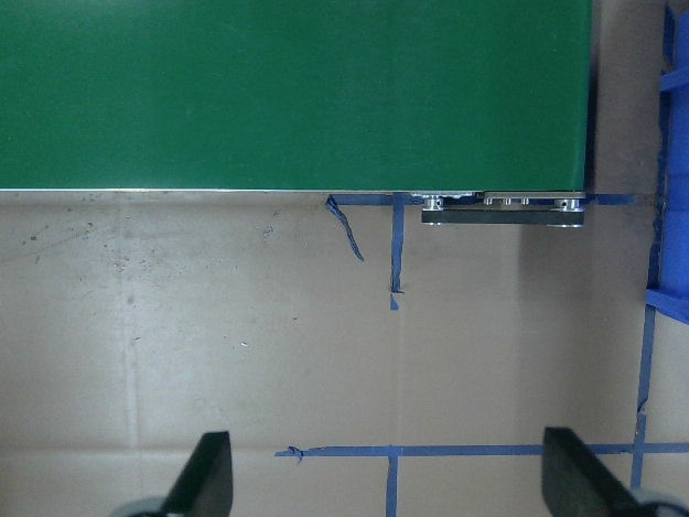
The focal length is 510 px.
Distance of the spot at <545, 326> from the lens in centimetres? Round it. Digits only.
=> 48
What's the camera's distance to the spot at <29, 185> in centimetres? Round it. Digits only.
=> 39
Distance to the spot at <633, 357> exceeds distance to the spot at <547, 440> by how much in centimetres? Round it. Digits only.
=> 34
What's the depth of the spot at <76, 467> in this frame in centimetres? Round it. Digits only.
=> 49
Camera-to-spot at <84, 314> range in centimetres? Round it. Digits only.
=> 47
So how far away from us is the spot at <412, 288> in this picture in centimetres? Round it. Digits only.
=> 47
